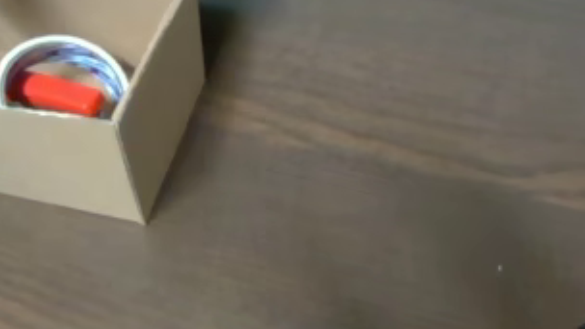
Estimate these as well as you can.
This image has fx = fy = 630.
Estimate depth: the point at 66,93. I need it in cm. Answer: 41.1 cm.
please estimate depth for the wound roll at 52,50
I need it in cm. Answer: 42.3 cm.
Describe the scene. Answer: An open tan cardboard box sits at the upper left on a dark brown wood-grain surface. Inside it are a round, ring-like item with a white rim and a small red object. The rest of the surface is mostly bare, apart from a tiny pale speck at the lower right.
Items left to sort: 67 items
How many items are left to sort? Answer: 67 items
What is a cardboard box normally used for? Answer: Storage
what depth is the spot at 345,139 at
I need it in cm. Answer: 44.5 cm.
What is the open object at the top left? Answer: Box
